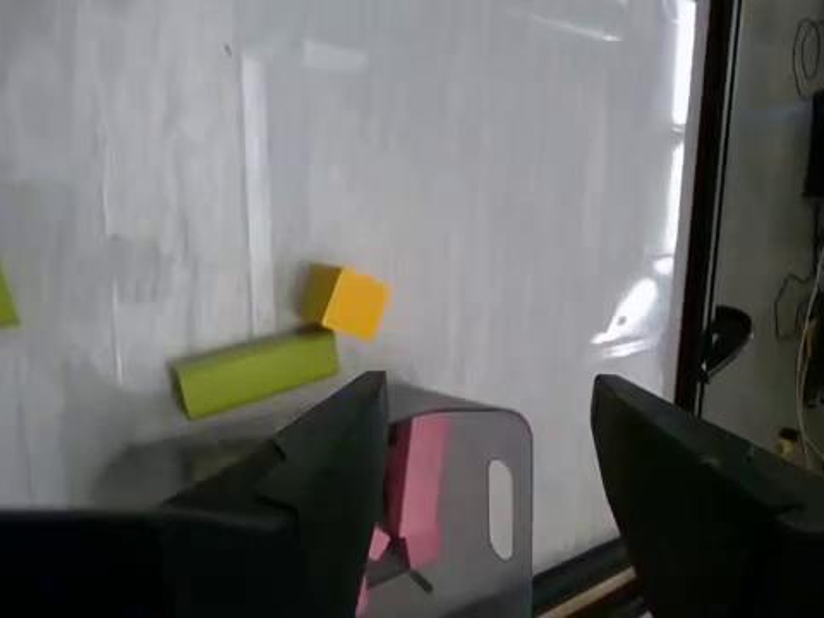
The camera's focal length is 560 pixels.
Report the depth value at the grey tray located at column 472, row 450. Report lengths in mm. 368 mm
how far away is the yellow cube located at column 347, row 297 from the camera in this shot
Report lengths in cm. 27.3 cm
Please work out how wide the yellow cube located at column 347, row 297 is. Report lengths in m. 0.032 m
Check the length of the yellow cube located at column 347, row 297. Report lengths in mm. 45 mm
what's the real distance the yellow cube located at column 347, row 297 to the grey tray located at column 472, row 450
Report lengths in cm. 15.3 cm
